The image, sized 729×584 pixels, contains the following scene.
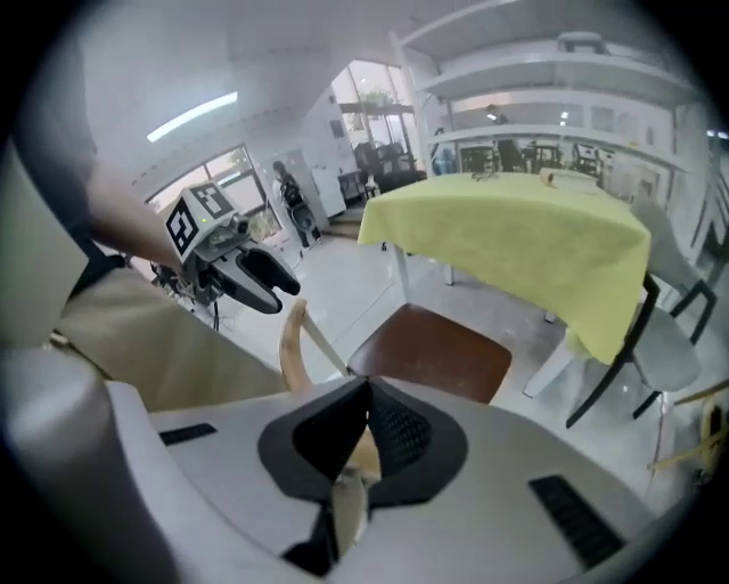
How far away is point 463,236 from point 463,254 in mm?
59

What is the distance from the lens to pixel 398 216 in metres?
0.578

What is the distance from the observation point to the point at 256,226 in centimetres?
345.8

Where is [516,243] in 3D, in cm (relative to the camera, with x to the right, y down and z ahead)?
(35.8, -11.9, 33.1)

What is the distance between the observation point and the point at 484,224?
0.370 meters

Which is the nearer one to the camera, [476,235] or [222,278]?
[222,278]

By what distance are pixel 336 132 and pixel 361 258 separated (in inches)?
156.37

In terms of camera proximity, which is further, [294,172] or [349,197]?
[349,197]

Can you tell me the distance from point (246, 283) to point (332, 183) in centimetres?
420.6

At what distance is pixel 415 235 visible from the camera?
1.886ft

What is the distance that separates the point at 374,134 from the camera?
4119 mm

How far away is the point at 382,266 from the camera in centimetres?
188.8

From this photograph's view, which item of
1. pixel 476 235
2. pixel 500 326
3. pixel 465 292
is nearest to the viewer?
pixel 476 235

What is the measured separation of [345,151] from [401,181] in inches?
129.28

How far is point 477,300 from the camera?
1.090 meters

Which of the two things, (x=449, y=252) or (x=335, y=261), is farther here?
(x=335, y=261)

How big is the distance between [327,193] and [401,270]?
11.780ft

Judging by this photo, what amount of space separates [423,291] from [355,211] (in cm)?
305.8

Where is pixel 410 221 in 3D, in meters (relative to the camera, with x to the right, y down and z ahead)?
(0.145, -0.241, 0.553)

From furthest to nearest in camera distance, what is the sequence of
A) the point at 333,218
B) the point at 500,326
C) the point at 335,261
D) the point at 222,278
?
the point at 333,218
the point at 335,261
the point at 500,326
the point at 222,278

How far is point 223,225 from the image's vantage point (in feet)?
0.592

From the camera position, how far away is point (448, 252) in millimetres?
512

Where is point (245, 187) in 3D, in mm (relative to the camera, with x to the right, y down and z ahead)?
(-2819, -2422, 3114)
